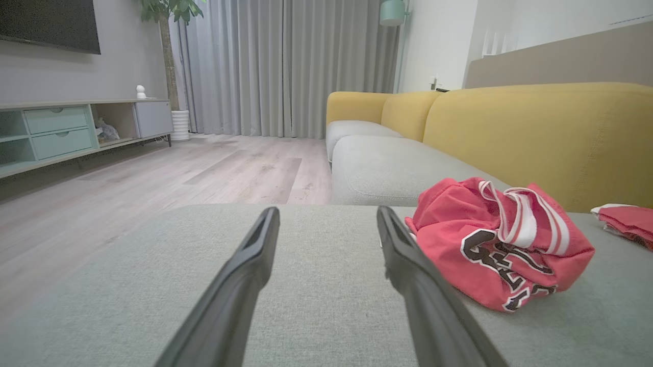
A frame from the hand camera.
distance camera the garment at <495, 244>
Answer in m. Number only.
0.271
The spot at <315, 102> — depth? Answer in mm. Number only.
3635
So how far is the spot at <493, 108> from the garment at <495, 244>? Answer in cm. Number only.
99.2
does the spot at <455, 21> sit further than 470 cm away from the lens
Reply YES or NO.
NO
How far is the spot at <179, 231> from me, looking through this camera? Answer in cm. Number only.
39.0
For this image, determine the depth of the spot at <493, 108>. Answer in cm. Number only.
101.7
